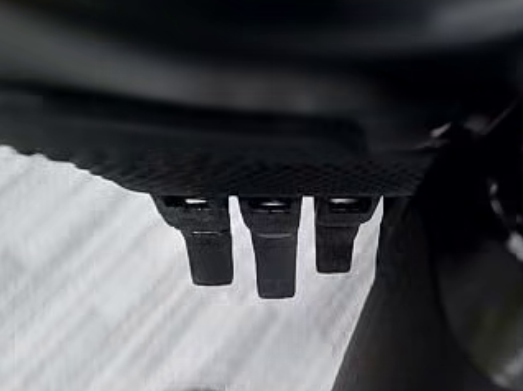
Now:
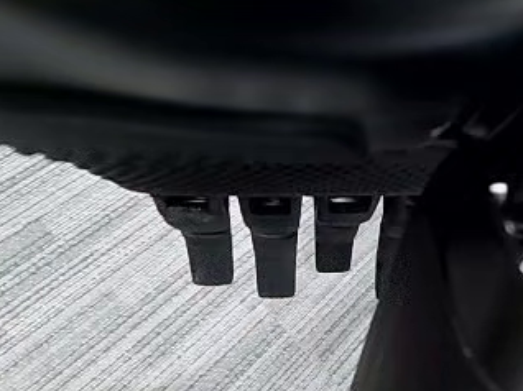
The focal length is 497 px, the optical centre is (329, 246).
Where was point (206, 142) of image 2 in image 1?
on the gripper
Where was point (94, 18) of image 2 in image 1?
on the gripper
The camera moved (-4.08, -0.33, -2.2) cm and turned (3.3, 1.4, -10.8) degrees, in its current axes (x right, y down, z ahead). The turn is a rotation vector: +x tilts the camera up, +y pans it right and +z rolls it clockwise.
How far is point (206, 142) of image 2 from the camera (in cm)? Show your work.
Same point in image 1: it moves with the camera, so can't triangulate
Depth by eye ≈ 6.6 cm
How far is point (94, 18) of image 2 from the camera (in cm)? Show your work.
Same point in image 1: it moves with the camera, so can't triangulate
Depth by eye ≈ 5.2 cm
